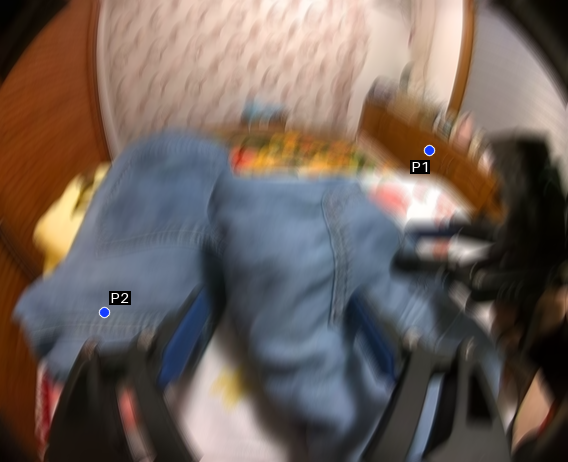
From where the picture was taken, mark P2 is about 10.5 cm away.
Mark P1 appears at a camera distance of 122.8 cm.
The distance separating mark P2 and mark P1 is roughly 179.7 cm.
